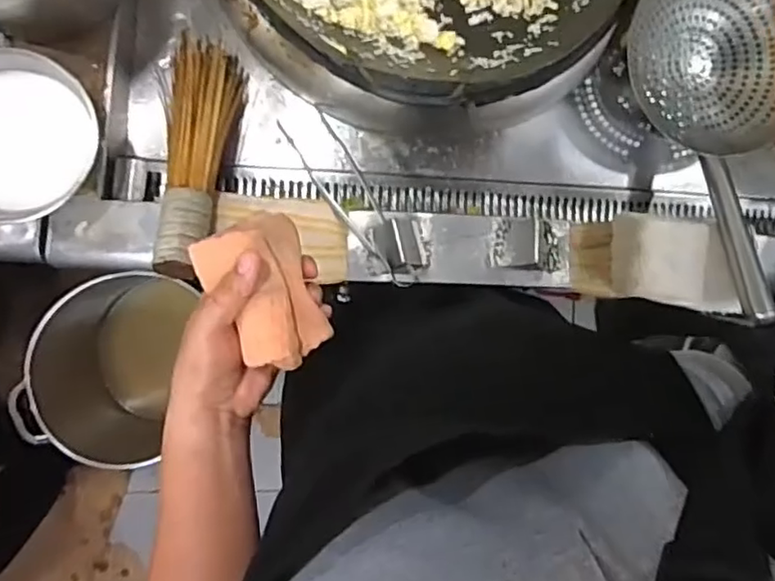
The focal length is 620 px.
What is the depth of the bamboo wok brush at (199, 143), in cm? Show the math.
Edge pixels: (211, 43), (186, 281)
True size across the view ≈ 26.3 cm
Size in the image = sqrt((211 - 186)^2 + (281 - 43)^2) = 239 px
Depth = focal length * true size / size in the image = 620 * 26.3 / 239 = 68.2 cm
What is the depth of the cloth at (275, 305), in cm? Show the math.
Edge pixels: (232, 226), (299, 366)
True size across the view ≈ 11.0 cm
Size in the image = sqrt((299 - 232)^2 + (366 - 226)^2) = 155 px
Depth = focal length * true size / size in the image = 620 * 11.0 / 155 = 44.0 cm
